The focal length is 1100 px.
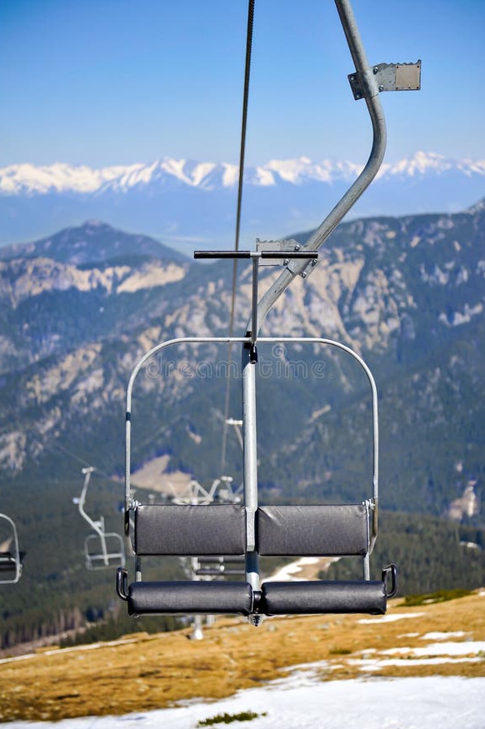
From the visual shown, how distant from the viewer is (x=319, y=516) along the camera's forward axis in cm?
1012

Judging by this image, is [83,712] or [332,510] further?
[83,712]

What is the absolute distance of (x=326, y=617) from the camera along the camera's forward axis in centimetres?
7670

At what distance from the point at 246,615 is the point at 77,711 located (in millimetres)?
38953

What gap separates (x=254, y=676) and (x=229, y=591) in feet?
143

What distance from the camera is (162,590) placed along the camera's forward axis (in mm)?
9771

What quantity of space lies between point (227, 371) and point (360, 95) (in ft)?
51.7

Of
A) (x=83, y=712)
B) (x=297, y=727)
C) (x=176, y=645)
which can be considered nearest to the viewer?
(x=297, y=727)

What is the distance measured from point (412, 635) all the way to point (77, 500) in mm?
23980

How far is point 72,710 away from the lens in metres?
46.1

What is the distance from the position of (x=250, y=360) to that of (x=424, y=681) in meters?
35.4

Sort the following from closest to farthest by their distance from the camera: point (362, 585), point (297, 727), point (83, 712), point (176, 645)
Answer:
point (362, 585) → point (297, 727) → point (83, 712) → point (176, 645)

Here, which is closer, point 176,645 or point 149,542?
point 149,542

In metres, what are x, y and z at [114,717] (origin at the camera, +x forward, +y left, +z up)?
(44.72, 5.20, -14.36)

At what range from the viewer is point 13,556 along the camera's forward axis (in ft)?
66.9

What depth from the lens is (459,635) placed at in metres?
55.7

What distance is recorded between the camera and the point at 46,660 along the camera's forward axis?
78.2 m

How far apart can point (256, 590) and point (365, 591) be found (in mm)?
984

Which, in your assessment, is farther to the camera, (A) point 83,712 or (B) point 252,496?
(A) point 83,712

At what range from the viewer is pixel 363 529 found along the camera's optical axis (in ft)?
33.3

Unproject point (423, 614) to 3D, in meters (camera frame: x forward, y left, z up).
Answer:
(66.83, -11.00, -15.17)

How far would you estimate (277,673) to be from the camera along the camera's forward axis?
5205 centimetres

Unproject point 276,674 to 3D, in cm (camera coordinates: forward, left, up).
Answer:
(5184, -159, -1459)
